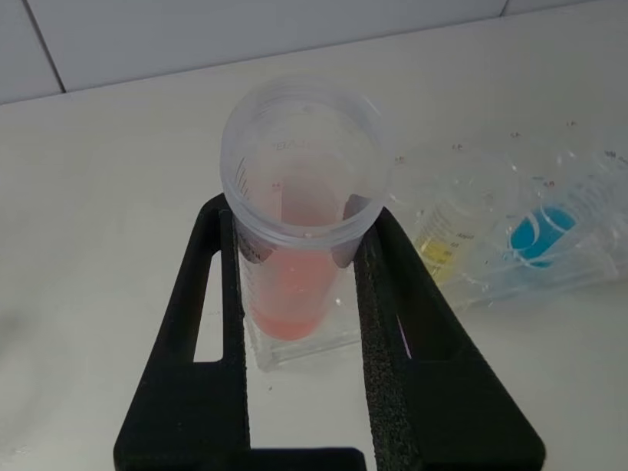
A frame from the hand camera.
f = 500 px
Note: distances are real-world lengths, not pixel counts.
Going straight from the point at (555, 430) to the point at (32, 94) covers 43.2 centimetres.
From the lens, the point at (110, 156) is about 35.7 centimetres away.
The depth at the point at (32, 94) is 37.4 centimetres.
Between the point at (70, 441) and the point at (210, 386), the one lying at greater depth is the point at (70, 441).
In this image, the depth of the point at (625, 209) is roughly 37.7 centimetres.
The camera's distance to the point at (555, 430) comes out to 29.3 centimetres.
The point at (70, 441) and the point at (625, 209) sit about 39.5 centimetres from each other.
